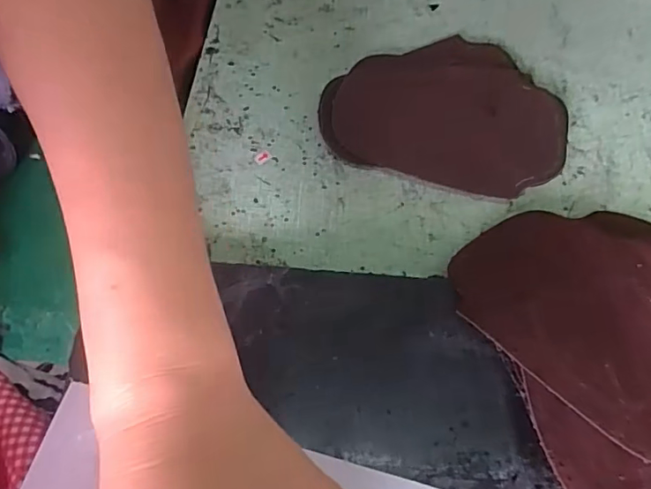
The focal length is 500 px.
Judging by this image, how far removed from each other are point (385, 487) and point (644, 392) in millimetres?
145

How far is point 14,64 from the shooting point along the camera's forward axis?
204 millimetres

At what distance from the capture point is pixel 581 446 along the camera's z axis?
236 millimetres

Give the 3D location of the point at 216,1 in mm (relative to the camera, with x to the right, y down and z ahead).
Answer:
(-88, -196, 400)

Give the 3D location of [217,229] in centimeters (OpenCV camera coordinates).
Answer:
(-7.0, -0.9, 31.9)

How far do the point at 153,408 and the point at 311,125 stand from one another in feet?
0.797

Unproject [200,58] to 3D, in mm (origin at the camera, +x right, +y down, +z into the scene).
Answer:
(-94, -140, 376)

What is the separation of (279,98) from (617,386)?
0.278m

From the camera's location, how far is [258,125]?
35.5 cm

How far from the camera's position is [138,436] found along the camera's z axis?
15.4 centimetres

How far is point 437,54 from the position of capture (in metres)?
0.376

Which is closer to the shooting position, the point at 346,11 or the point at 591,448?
the point at 591,448

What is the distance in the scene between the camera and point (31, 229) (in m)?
1.125

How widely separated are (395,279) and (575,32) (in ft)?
0.917

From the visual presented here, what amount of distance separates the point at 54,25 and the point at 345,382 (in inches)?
8.35

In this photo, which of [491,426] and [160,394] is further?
[491,426]

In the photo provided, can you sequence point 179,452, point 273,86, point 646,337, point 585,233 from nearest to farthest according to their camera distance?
point 179,452, point 646,337, point 585,233, point 273,86

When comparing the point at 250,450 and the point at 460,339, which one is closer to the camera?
the point at 250,450

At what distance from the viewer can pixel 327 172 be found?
0.340 meters

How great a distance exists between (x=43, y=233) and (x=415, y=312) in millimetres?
1103

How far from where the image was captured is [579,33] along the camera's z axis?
40.4 cm

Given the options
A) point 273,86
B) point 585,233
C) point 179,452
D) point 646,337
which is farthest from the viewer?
point 273,86

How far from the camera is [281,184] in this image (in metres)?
0.335
